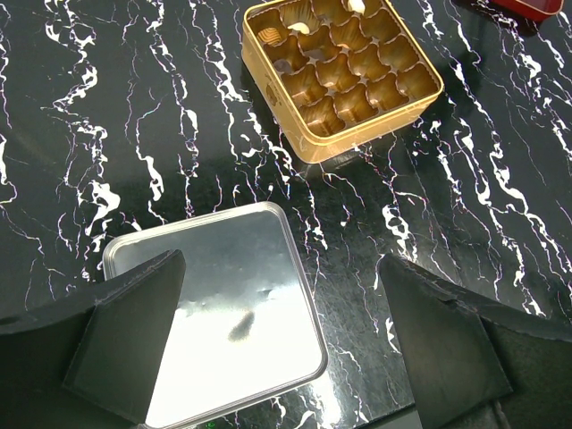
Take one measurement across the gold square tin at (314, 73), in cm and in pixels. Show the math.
Physical size ≈ 19.1 cm
Edges: (266, 101), (403, 24)
Apparent size = √((403 - 266)² + (101 - 24)²) = 157 px
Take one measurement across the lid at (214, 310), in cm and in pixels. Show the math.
Physical size ≈ 18.8 cm
Edges: (189, 220), (242, 407)
Apparent size = √((242 - 189)² + (407 - 220)²) = 194 px
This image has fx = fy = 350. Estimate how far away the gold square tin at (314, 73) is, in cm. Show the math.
Depth = focal length × physical size / apparent size = 350 × 19.1 / 157 = 42.6 cm
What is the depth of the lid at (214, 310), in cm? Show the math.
Depth = focal length × physical size / apparent size = 350 × 18.8 / 194 = 33.9 cm
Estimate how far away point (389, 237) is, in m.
0.40
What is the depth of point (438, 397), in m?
0.10
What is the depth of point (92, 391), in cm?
8.0
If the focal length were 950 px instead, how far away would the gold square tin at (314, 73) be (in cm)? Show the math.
Depth = focal length × physical size / apparent size = 950 × 19.1 / 157 = 115.6 cm
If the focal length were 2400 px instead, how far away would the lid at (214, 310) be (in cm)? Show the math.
Depth = focal length × physical size / apparent size = 2400 × 18.8 / 194 = 232.6 cm
